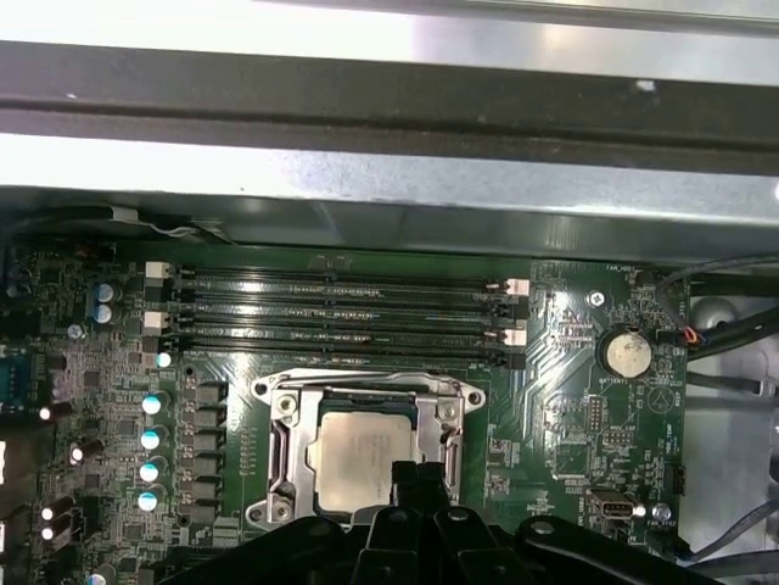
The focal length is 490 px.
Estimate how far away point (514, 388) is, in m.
0.214
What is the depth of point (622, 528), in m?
0.211
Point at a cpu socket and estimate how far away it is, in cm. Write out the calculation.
Location: (342, 425)
Endpoints: (269, 448), (460, 454)
Size in the image = sqrt((460 - 269)^2 + (454 - 448)^2) = 191 px
Actual size: about 8.2 cm
Distance from the camera = focal length * actual size / size in the image = 490 * 8.2 / 191 = 21.0 cm
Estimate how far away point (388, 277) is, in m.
0.211
